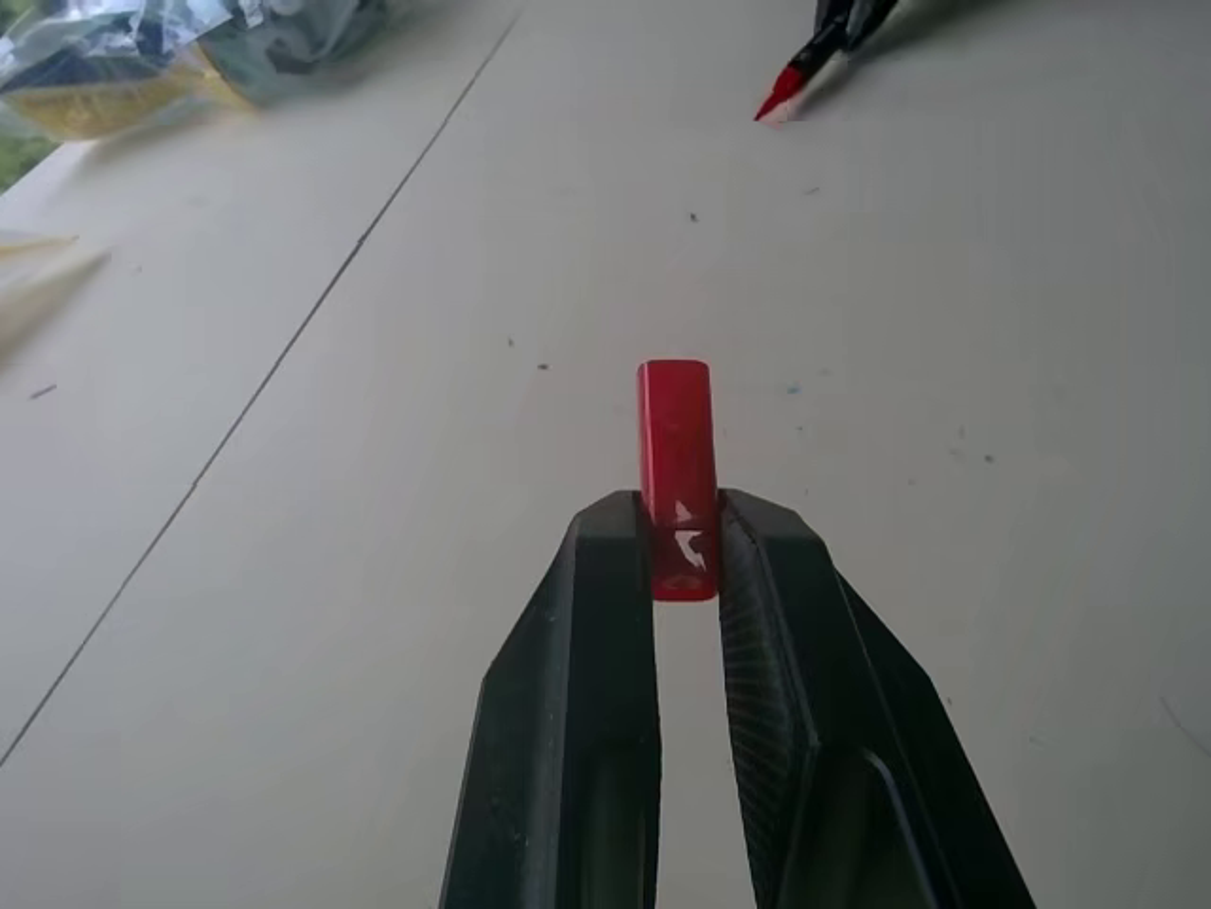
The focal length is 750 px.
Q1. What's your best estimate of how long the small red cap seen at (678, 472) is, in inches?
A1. 1.3 inches.

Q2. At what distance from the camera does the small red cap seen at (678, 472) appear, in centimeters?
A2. 9.9 centimeters.

